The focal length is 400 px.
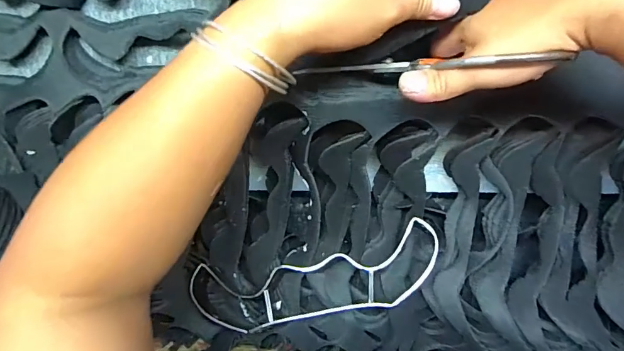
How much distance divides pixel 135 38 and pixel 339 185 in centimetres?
25.2

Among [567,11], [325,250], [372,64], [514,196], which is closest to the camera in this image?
[567,11]

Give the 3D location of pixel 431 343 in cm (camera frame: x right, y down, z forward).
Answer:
(11.0, 15.4, 36.3)

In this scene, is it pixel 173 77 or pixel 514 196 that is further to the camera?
pixel 514 196

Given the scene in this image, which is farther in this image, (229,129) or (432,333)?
(432,333)

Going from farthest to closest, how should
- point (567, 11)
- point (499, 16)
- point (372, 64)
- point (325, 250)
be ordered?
point (325, 250) > point (372, 64) > point (499, 16) > point (567, 11)

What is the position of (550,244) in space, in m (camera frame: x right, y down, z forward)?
(0.212, 0.061, 0.350)

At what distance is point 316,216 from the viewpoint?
385 mm

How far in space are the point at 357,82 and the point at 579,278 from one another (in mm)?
256

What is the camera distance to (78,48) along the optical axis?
17.29 inches

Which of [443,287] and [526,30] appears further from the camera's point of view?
[443,287]

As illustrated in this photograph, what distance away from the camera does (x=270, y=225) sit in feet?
1.294

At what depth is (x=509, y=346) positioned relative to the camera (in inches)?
13.04

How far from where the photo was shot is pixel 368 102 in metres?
0.315

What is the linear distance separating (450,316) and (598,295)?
12.4cm

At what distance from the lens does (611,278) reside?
336 millimetres

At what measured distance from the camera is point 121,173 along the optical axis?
223mm

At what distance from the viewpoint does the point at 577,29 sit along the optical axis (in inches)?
8.56

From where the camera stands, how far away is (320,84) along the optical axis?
0.326 metres

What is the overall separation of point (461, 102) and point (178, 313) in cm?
34.0

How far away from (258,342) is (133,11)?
0.373 meters

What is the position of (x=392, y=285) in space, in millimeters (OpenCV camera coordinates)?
(77, 105, 382)

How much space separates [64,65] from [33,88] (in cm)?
4.2
